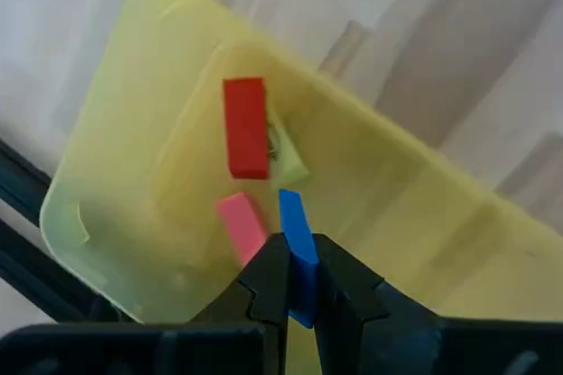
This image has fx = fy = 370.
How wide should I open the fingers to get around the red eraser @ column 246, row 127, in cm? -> 2
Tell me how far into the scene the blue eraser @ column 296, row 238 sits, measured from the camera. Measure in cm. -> 10
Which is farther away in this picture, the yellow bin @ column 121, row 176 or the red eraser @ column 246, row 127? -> yellow bin
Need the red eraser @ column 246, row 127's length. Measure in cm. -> 5
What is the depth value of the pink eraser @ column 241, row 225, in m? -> 0.20
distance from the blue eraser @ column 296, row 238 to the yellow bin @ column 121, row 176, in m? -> 0.16
